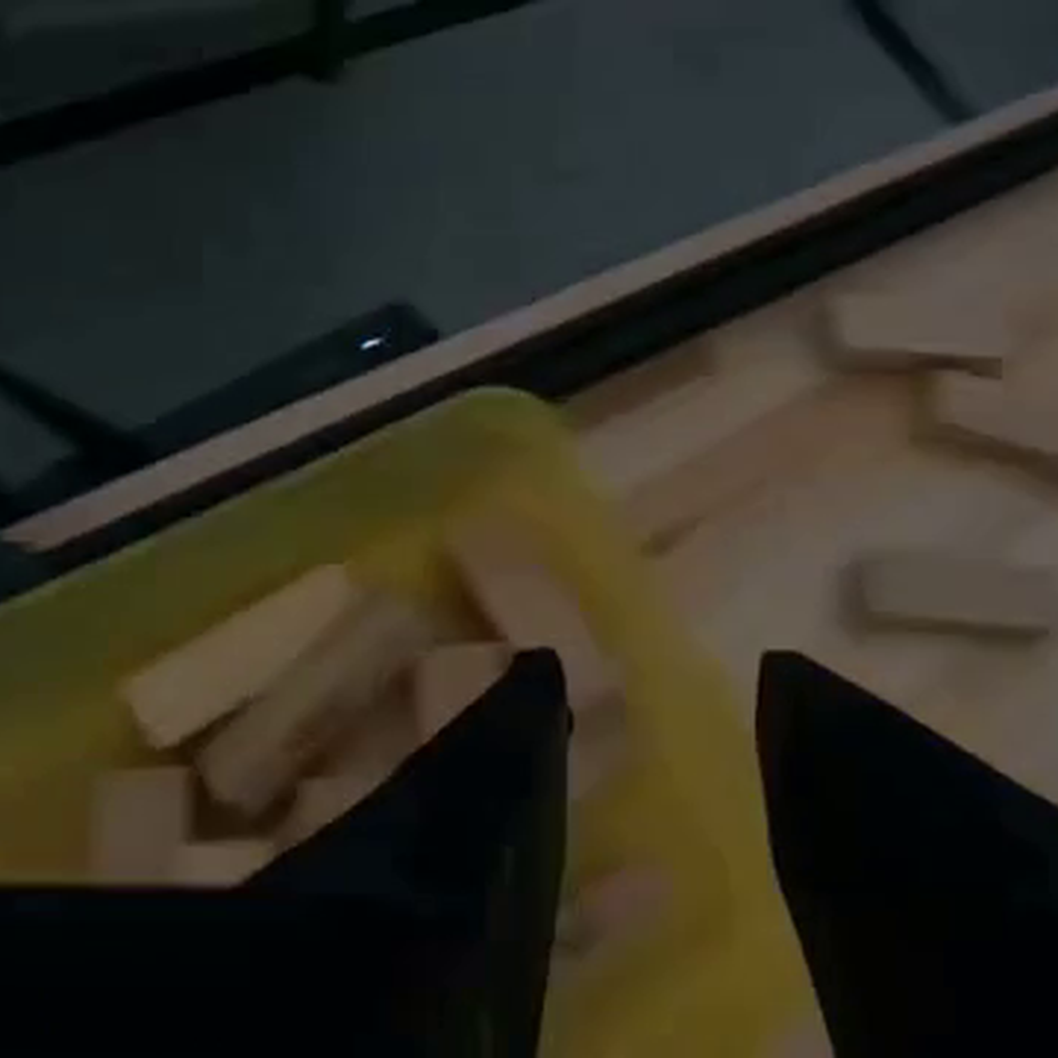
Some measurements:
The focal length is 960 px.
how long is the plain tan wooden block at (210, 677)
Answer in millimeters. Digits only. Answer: 73
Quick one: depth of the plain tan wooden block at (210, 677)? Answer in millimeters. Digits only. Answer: 280
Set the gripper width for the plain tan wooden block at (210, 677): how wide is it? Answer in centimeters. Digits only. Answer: 2.3
